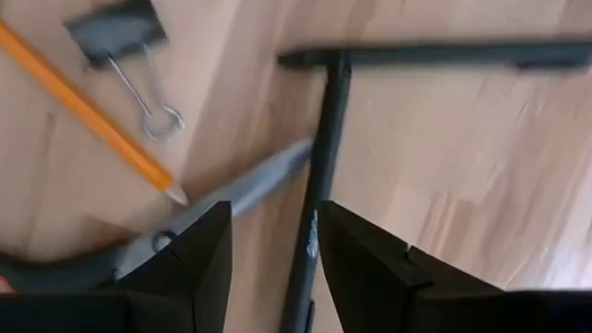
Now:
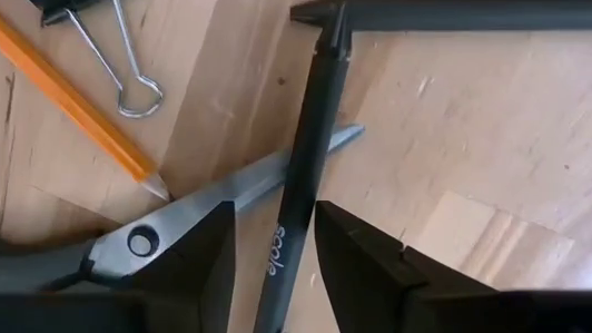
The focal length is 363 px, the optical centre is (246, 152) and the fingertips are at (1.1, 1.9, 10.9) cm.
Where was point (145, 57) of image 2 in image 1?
[168, 93]
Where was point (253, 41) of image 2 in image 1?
[250, 81]
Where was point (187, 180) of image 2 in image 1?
[202, 190]
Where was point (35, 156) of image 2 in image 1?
[68, 179]
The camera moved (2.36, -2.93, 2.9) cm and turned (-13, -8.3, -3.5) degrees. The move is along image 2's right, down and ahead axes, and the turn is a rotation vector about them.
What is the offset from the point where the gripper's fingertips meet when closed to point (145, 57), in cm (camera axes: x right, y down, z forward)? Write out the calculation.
Same point in image 1: (168, 93)
Lens distortion: small
Without the rotation = (168, 93) rotated by (13, 8.3, 3.5) degrees = (225, 2)
Disparity in x = 225 - 145 = 80 px
Pixels from centre = 225 - 246 = -21 px
Depth = (focal length × move right - pixels from centre × move ahead) / disparity = (363 × 2.36 - (-21) × 2.9) / 80 = (856.68 - (-60.9)) / 80 = 917.58 / 80 = 11.5 cm
Right of the camera = (x - centre x) × depth / focal length = (145 - 246) × 11.5 / 363 = -3.2 cm
Down from the camera = (y - centre y) × depth / focal length = (57 - 152) × 11.5 / 363 = -3.0 cm
From the fingertips = (right, down, depth) - fingertips = (-3.2, -3.0, 11.5) - (1.1, 1.9, 10.9) = (-4.3, -4.9, 0.6) cm
Between the fingers? no
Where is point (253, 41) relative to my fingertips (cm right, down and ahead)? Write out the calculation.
Same point in image 1: (250, 81)
Lens distortion: small
Without the rotation = (250, 81) rotated by (13, 8.3, 3.5) degrees = (313, -10)
Disparity in x = 313 - 253 = 60 px
Pixels from centre = 313 - 246 = 67 px
Depth = (focal length × move right - pixels from centre × move ahead) / disparity = (363 × 2.36 - 67 × 2.9) / 60 = (856.68 - 194.3) / 60 = 662.38 / 60 = 11.0 cm
Right of the camera = (x - centre x) × depth / focal length = (253 - 246) × 11.0 / 363 = 0.2 cm
Down from the camera = (y - centre y) × depth / focal length = (41 - 152) × 11.0 / 363 = -3.4 cm
From the fingertips = (right, down, depth) - fingertips = (0.2, -3.4, 11.0) - (1.1, 1.9, 10.9) = (-0.9, -5.3, 0.1) cm
Between the fingers? no
